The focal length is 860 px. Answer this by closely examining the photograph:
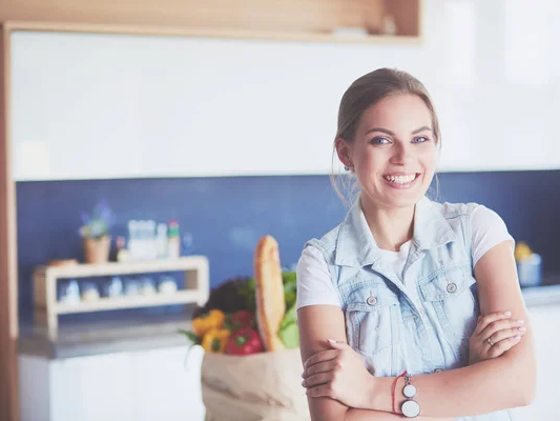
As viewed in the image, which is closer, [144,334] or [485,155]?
[144,334]

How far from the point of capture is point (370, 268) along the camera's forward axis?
56.5 inches

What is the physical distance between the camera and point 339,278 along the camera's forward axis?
1.44 metres

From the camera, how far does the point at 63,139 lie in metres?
3.12

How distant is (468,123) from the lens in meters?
3.72

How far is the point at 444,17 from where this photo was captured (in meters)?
3.67

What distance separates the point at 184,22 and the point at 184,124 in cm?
52

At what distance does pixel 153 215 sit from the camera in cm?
367

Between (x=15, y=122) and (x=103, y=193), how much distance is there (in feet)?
2.03

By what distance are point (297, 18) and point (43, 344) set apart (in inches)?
70.1

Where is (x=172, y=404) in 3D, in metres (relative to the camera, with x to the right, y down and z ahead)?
(-0.39, 0.71, 3.13)

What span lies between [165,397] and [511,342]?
1.98 metres

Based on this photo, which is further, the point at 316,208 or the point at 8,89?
the point at 316,208

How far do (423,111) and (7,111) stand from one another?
201cm

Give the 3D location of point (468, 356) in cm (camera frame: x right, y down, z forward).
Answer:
(31, 24, 140)

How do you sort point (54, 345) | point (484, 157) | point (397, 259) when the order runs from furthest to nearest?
point (484, 157)
point (54, 345)
point (397, 259)

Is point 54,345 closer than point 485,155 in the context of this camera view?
Yes

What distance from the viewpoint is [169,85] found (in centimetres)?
324

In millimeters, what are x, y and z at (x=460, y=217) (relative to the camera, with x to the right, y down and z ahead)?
(313, 12, 1479)

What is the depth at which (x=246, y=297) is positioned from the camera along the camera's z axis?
2010 millimetres

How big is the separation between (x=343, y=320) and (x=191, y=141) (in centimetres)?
198

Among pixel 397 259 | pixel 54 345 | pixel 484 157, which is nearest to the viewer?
pixel 397 259

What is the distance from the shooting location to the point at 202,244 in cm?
379
